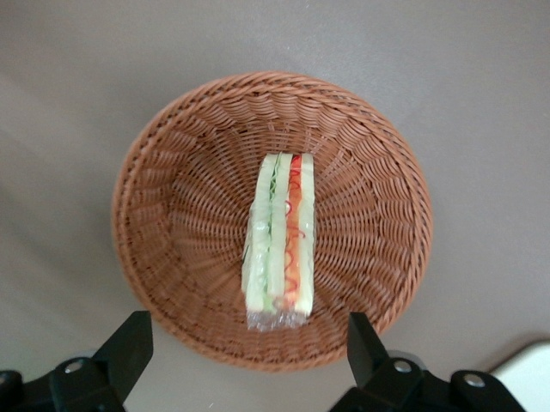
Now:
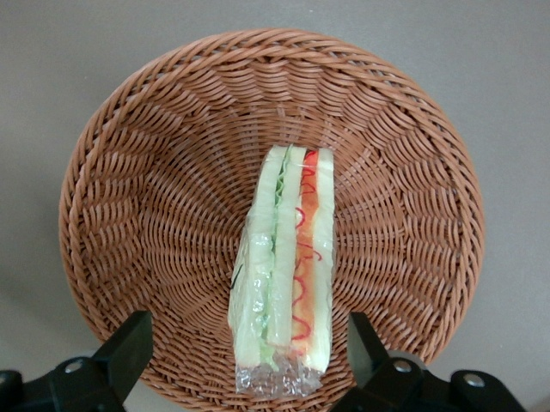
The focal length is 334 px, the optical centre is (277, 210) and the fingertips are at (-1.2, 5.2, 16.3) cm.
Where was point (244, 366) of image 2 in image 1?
[252, 311]
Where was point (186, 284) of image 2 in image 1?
[208, 266]
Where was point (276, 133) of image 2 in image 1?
[268, 144]
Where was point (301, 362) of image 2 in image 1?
[291, 307]
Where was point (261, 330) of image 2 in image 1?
[263, 287]
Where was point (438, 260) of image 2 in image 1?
[401, 233]
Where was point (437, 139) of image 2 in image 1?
[388, 142]
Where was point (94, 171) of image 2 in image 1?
[135, 184]
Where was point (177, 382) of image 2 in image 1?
[207, 342]
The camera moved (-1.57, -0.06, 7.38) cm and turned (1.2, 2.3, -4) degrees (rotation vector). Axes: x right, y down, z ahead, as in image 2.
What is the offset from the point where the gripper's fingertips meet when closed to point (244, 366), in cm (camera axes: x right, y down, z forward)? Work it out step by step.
Match in image 1: (252, 311)
Lens distortion: small
With the camera's turn undone = (252, 311) rotated by (-1.2, -2.3, 4) degrees = (231, 317)
Parallax in y = 317 - 366 = -49 px
Pixels from centre = 317 - 210 = 107 px
Depth = (focal length * move down - pixels from centre * move ahead) / parallax = (334 * (-0.06) - 107 * 7.38) / (-49) = (-20.04 - 789.66) / (-49) = -809.7 / (-49) = 16.5 cm
Right of the camera = (x - centre x) * depth / focal length = (244 - 277) * 16.5 / 334 = -1.6 cm
Down from the camera = (y - centre y) * depth / focal length = (366 - 210) * 16.5 / 334 = 7.7 cm
From the fingertips = (right, down, depth) - fingertips = (-1.6, 7.7, 16.5) - (-1.2, 5.2, 16.3) = (-0.4, 2.5, 0.2) cm
Between the fingers? no
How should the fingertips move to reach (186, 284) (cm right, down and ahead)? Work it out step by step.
Match in image 1: (208, 266)
Lens distortion: small
With the camera's turn undone = (208, 266) rotated by (-1.2, -2.3, 4) degrees = (190, 268)
Parallax in y = 268 - 284 = -16 px
Pixels from centre = 268 - 210 = 58 px
Depth = (focal length * move down - pixels from centre * move ahead) / parallax = (334 * (-0.06) - 58 * 7.38) / (-16) = (-20.04 - 428.04) / (-16) = -448.08 / (-16) = 28.0 cm
Right of the camera = (x - centre x) * depth / focal length = (186 - 277) * 28.0 / 334 = -7.6 cm
Down from the camera = (y - centre y) * depth / focal length = (284 - 210) * 28.0 / 334 = 6.2 cm
From the fingertips = (right, down, depth) - fingertips = (-7.6, 6.2, 28.0) - (-1.2, 5.2, 16.3) = (-6.4, 1.0, 11.7) cm
Between the fingers? no
